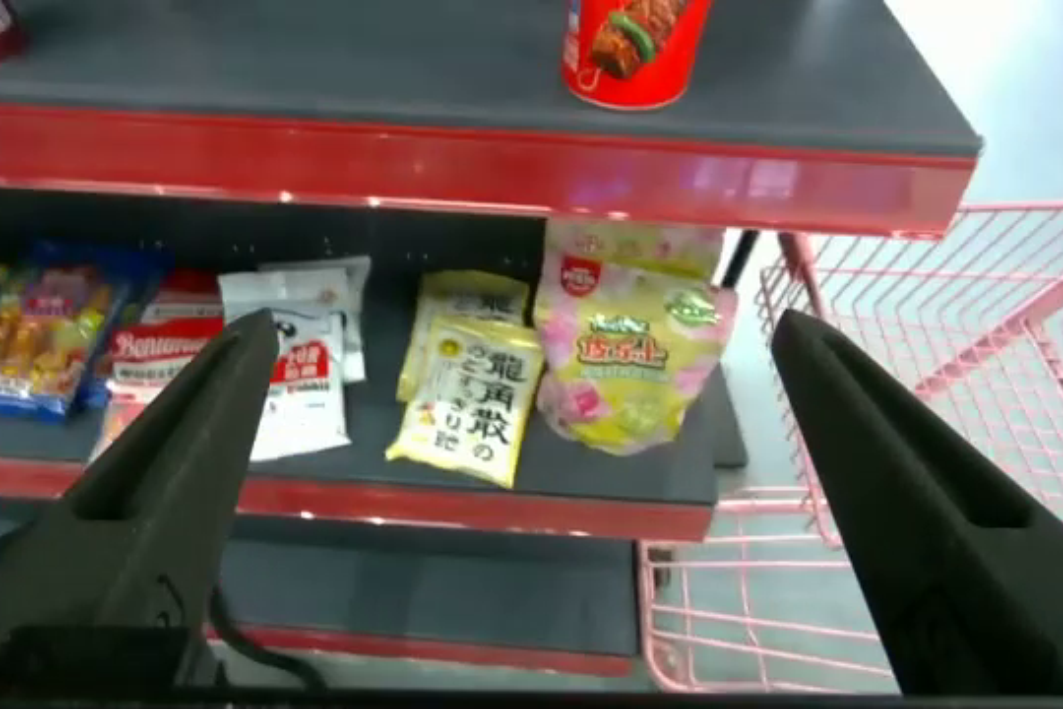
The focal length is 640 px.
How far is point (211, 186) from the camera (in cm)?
32.5
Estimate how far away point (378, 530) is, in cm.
103.0
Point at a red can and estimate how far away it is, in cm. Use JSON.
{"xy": [628, 52], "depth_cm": 29.0}
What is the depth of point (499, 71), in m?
0.335
